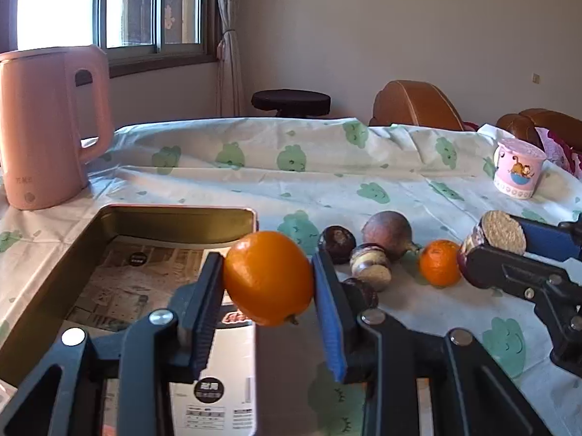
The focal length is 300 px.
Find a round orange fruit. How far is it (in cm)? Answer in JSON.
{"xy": [269, 278], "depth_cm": 10.3}
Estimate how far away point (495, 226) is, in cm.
11.9
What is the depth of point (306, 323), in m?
0.202
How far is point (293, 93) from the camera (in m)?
2.269
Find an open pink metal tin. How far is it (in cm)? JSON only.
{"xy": [178, 215], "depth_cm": 26.4}
